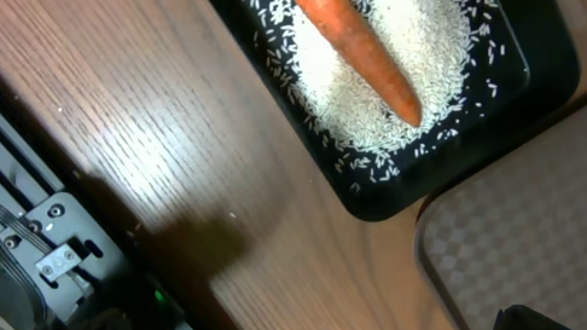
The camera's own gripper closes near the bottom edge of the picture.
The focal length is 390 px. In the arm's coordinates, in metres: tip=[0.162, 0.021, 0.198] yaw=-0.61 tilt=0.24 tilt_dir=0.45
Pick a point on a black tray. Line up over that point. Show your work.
Black tray: at (535, 74)
Spot straight below the gripper: (277, 166)
Gap right in the picture: about 0.193 m
Gap up in the picture: about 0.071 m
Picture right, in the arm's axes = (cos(yaw), sin(yaw)) = (cos(-0.61), sin(-0.61)) = (0.820, -0.573)
Picture up, in the arm's axes = (-sin(yaw), cos(yaw)) = (0.573, 0.820)
Move = gap right * picture right + gap up * picture up = 0.193 * (0.820, -0.573) + 0.071 * (0.573, 0.820) = (0.199, -0.052) m
Target = tip + move = (0.162, 0.021) + (0.199, -0.052) = (0.361, -0.031) m
Length of the move = sqrt(0.199^2 + (-0.052)^2) = 0.206 m
Lined up already (within 0.02 m)? 0.206 >= 0.02, so no
